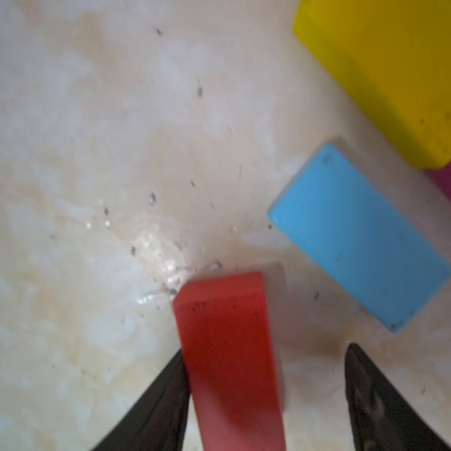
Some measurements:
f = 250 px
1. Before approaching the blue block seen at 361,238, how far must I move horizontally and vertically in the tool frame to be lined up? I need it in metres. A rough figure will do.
The gripper should go 0.03 metres right and 0.05 metres up.
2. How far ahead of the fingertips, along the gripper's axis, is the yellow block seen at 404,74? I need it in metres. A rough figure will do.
Approx. 0.02 metres.
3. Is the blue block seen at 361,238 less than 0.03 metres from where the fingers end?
no
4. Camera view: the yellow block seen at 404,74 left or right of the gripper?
For the yellow block seen at 404,74, it's right.
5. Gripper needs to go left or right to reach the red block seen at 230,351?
Going by the photo, left.
